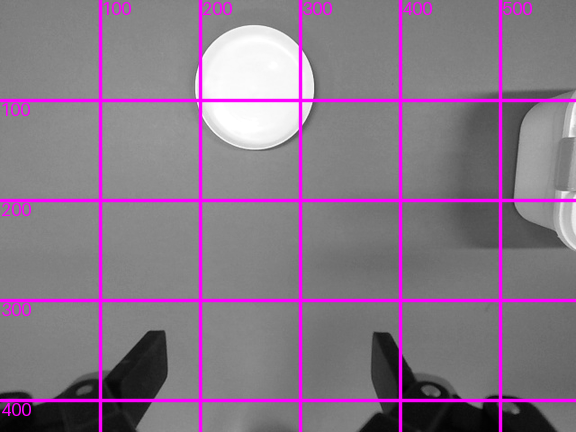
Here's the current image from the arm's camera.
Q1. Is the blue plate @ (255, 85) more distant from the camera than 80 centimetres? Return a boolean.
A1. False

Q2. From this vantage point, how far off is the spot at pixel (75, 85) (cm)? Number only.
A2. 56.1

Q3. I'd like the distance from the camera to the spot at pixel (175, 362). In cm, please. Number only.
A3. 64.2

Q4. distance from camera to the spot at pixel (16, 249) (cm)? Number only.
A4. 61.0

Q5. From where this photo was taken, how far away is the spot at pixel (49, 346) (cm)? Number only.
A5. 64.1

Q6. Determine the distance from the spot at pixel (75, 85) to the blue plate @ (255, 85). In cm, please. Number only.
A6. 29.4

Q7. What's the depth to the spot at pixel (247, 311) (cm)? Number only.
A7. 62.2

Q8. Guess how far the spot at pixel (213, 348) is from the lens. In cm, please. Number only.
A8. 63.6

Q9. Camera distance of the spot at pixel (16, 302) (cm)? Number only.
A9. 62.7

